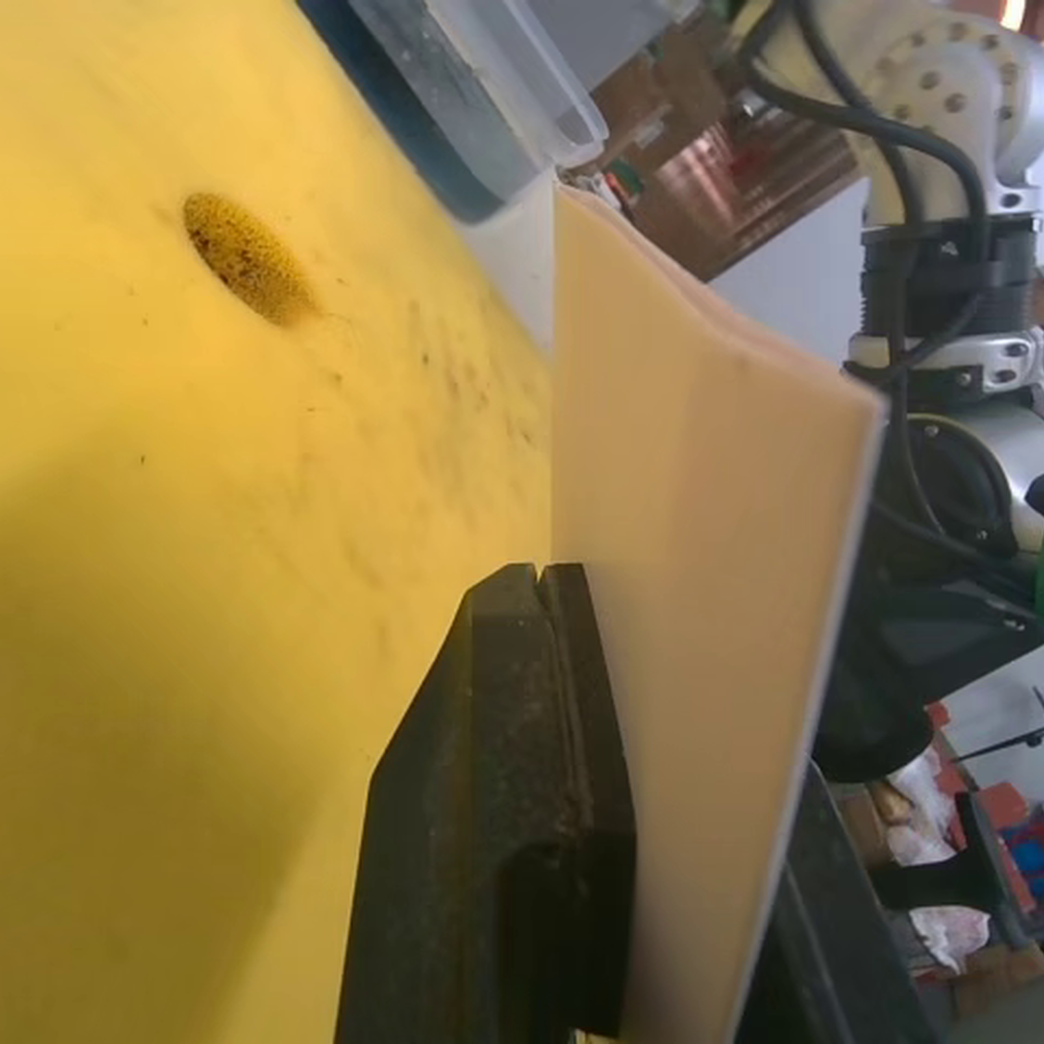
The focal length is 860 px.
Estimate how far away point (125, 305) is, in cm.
17.3
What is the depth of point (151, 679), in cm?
13.7
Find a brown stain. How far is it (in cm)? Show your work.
Pixel: (251, 259)
Opposite edges: (189, 197), (307, 316)
Apparent size = √((307 − 189)² + (316 − 197)²) = 168 px
Physical size ≈ 4.0 cm
Depth = focal length × physical size / apparent size = 860 × 4.0 / 168 = 20.5 cm
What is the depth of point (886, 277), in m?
0.334
